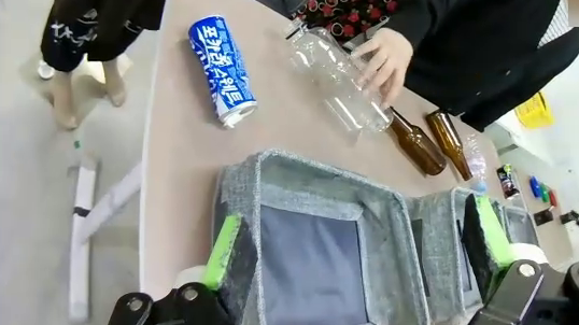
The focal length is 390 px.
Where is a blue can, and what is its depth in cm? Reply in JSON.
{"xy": [221, 70], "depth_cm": 45.3}
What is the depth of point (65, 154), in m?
0.992
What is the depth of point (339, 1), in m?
1.696
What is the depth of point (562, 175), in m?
2.507
